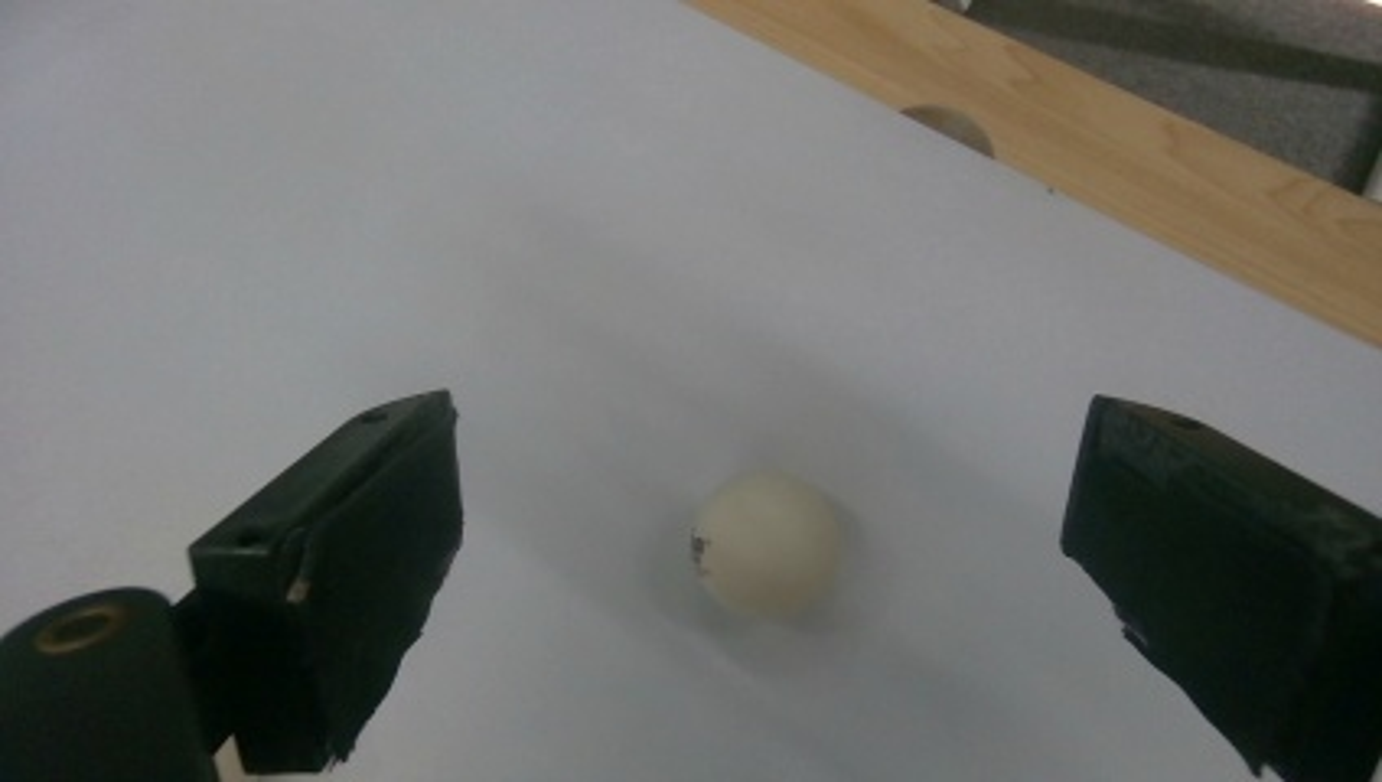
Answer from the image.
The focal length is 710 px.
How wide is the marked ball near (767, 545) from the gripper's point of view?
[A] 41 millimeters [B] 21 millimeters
[A] 41 millimeters

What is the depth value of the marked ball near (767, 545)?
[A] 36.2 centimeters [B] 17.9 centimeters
[B] 17.9 centimeters

